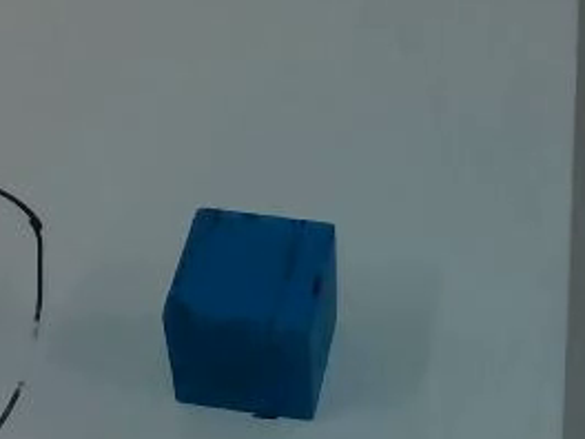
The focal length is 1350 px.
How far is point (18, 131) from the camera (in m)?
0.564
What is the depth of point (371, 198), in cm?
53.7
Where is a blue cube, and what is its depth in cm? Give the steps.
Location: (251, 302)
Opposite edges: (238, 409), (263, 215)
Apparent span = sqrt((263 - 238)^2 + (409 - 215)^2) = 196 px
True span: about 6.7 cm
Depth = focal length * true span / apparent span = 1350 * 6.7 / 196 = 46.1 cm
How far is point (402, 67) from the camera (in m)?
0.589
